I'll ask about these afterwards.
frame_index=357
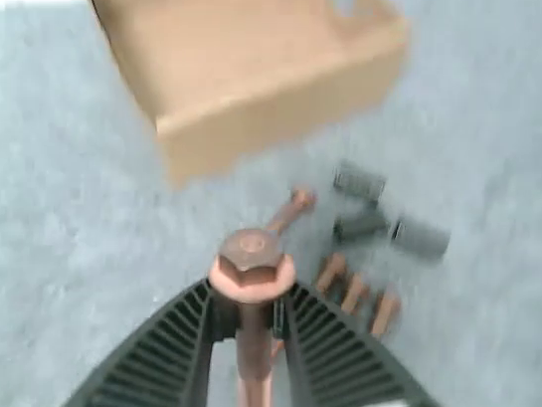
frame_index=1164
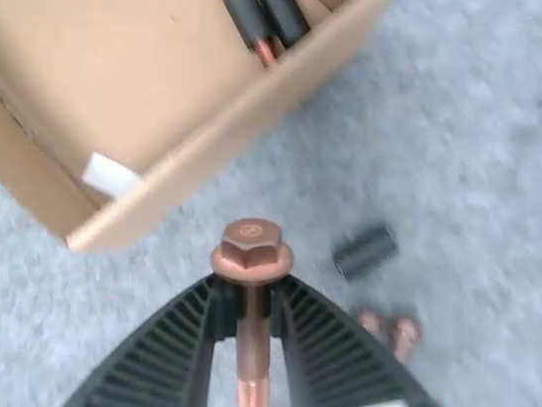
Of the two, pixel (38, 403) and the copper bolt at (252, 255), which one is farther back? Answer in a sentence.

I'd go with pixel (38, 403).

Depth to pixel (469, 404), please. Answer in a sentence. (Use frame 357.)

I'd estimate 26.5 cm.

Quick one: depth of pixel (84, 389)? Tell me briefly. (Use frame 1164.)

About 8.3 cm from the camera.

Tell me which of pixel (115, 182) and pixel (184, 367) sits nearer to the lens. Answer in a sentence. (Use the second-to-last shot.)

That would be pixel (184, 367).

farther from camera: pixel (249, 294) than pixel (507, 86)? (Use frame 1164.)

no

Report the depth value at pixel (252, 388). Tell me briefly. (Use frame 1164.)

14.1 cm from the camera.

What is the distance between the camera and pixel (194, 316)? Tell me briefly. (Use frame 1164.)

Estimated at 10.8 cm.

